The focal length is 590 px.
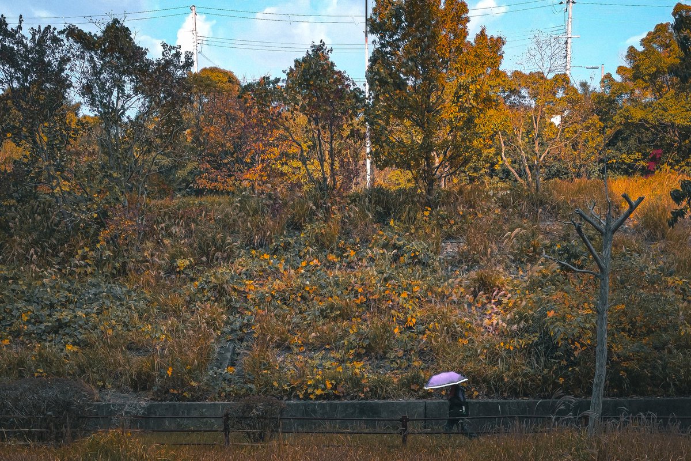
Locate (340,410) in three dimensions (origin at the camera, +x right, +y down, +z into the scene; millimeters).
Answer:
(-76, 2511, 8180)

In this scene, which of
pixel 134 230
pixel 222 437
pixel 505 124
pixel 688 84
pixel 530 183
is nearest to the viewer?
pixel 222 437

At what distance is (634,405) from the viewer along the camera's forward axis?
796 centimetres

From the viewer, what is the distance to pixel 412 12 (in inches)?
508

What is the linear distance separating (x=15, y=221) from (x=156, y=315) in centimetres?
511

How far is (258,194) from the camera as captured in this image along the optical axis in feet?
48.4

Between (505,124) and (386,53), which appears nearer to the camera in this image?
(386,53)

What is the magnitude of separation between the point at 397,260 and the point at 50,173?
810 centimetres

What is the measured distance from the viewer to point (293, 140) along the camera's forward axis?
13.7 m

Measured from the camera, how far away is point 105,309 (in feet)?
35.0

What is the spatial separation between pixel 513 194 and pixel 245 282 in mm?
6785

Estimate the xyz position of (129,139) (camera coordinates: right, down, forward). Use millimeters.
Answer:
(-5038, -2113, 13656)

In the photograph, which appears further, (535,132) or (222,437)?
(535,132)

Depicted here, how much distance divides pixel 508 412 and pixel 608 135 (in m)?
21.9

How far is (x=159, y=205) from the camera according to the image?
1431 cm

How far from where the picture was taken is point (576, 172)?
85.3 ft

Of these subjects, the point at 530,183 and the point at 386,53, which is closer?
the point at 386,53

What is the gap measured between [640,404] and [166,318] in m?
7.81

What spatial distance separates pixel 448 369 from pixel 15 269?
8.91 meters

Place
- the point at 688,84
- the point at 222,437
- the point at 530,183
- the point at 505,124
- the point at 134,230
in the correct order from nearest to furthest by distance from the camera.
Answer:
the point at 222,437 → the point at 688,84 → the point at 134,230 → the point at 530,183 → the point at 505,124

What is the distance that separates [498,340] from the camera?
9.15 m

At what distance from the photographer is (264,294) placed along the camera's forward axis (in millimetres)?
10906

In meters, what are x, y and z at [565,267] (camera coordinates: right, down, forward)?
(3.76, 0.63, 10.04)
